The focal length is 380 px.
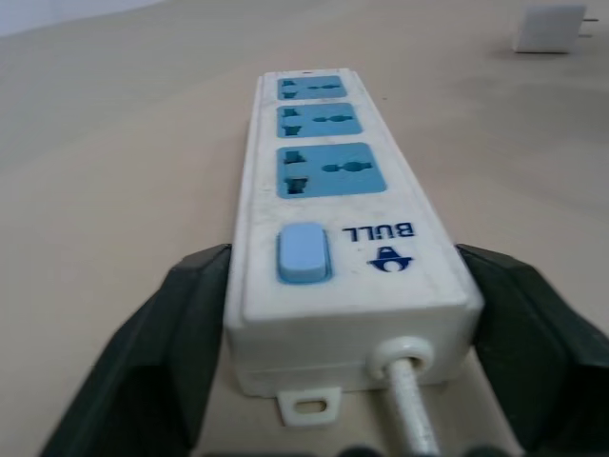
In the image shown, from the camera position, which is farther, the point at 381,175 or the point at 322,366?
the point at 381,175

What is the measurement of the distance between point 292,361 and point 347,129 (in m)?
0.09

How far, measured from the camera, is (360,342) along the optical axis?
0.08 m

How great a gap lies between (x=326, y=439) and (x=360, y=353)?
0.03 metres

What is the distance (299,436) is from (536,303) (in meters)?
0.06

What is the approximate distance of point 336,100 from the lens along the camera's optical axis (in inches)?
6.78

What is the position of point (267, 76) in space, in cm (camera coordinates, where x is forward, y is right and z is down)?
(20.5, -2.0, -8.4)

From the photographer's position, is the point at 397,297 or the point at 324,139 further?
the point at 324,139

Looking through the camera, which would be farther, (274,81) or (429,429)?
(274,81)

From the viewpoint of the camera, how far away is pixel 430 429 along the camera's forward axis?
2.99 inches

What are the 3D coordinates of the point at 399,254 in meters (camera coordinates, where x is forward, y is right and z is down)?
(0.089, 0.022, 0.006)

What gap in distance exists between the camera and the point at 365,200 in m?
0.11

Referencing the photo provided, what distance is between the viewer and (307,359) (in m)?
0.09

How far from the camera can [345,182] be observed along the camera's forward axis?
4.54 inches

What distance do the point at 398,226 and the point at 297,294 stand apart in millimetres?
34

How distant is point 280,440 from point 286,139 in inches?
3.91

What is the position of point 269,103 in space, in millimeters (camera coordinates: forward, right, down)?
(173, -16, -59)

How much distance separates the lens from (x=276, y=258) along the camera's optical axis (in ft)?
0.29

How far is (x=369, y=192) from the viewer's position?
0.11 meters

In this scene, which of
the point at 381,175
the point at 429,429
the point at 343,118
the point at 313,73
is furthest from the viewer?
the point at 313,73

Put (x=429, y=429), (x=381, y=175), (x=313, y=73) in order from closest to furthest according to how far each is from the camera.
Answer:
1. (x=429, y=429)
2. (x=381, y=175)
3. (x=313, y=73)

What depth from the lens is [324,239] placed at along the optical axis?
9.1 centimetres
